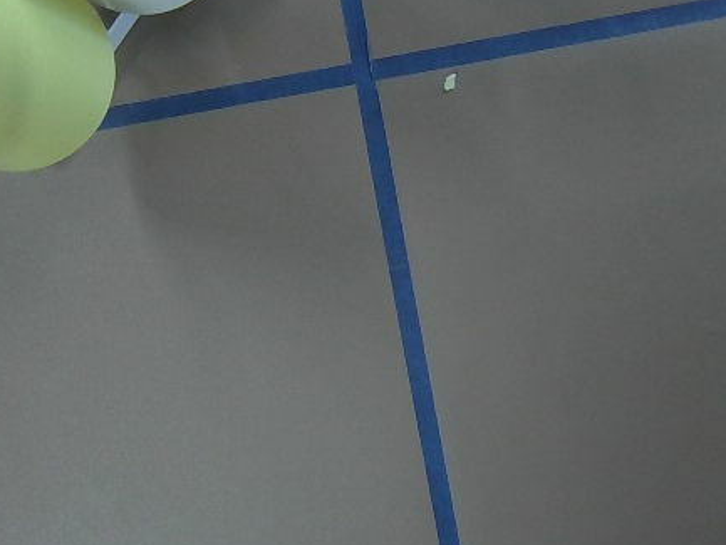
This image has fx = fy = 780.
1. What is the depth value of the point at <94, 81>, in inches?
11.3 in
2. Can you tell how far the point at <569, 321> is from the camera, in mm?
372 mm
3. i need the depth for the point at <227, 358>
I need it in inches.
15.1 in
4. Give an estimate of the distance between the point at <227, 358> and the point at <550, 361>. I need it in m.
0.157 m
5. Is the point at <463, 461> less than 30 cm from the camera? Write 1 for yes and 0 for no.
0
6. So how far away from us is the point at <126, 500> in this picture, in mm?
389 mm
